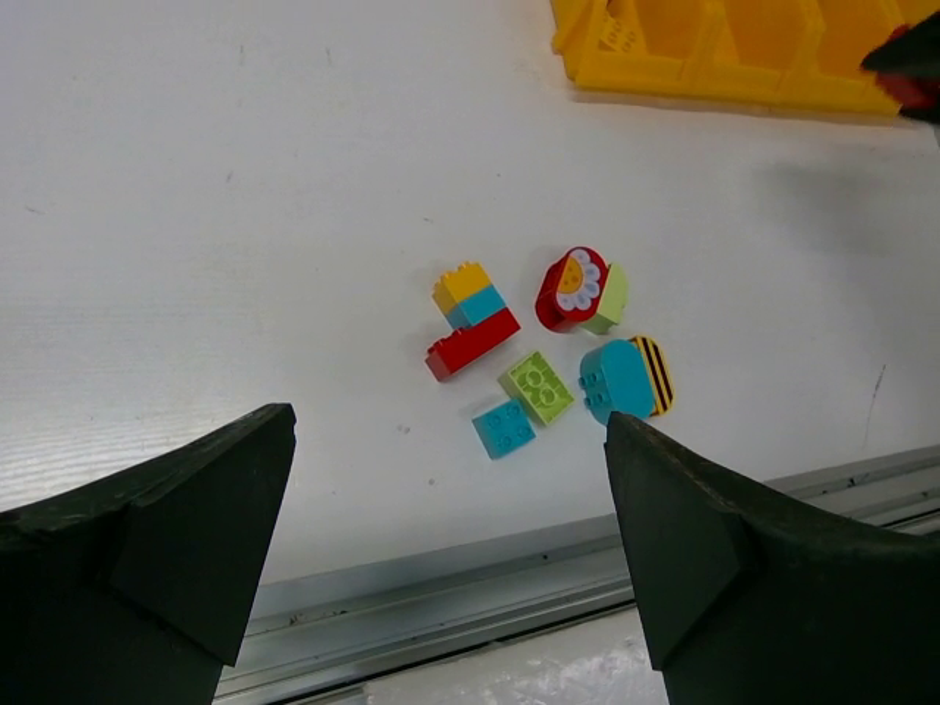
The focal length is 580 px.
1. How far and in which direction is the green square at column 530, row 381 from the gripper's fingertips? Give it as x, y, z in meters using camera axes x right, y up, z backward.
0.050, 0.000, -0.270
